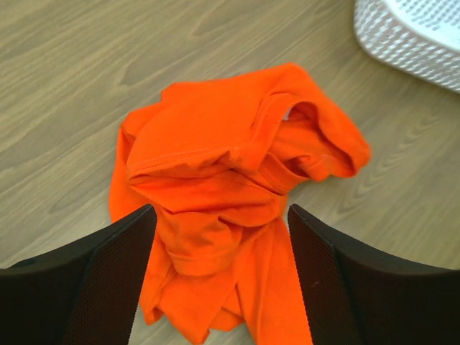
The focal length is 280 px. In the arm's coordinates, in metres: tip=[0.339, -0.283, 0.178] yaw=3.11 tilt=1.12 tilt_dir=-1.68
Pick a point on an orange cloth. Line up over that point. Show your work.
Orange cloth: pixel (216, 154)
Spot straight below the gripper: (207, 219)
Error right in the image ≈ 0.005 m
Error up in the image ≈ 0.051 m
Image right, in the arm's axes = (cos(yaw), sin(yaw)) = (cos(3.11), sin(3.11)) = (-1.000, 0.032)
Image up, in the arm's axes = (-sin(yaw), cos(yaw)) = (-0.032, -1.000)
Move = error right * image right + error up * image up = 0.005 * (-1.000, 0.032) + 0.051 * (-0.032, -1.000) = (-0.007, -0.051) m
Goal = tip + move = (0.339, -0.283) + (-0.007, -0.051) = (0.332, -0.334) m
Length of the move = sqrt((-0.007)^2 + (-0.051)^2) = 0.051 m
Lined up before moving (within 0.02 m)? 0.051 >= 0.02, so no
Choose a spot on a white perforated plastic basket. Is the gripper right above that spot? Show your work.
White perforated plastic basket: pixel (412, 35)
Spot straight below the gripper: (207, 219)
Error right in the image ≈ 0.224 m
Error up in the image ≈ 0.203 m
Image right, in the arm's axes = (cos(yaw), sin(yaw)) = (cos(3.11), sin(3.11)) = (-1.000, 0.032)
Image up, in the arm's axes = (-sin(yaw), cos(yaw)) = (-0.032, -1.000)
Move = error right * image right + error up * image up = 0.224 * (-1.000, 0.032) + 0.203 * (-0.032, -1.000) = (-0.230, -0.196) m
Goal = tip + move = (0.339, -0.283) + (-0.230, -0.196) = (0.109, -0.479) m
Length of the move = sqrt((-0.230)^2 + (-0.196)^2) = 0.302 m
Lined up (within 0.02 m)? 0.302 >= 0.02, so no
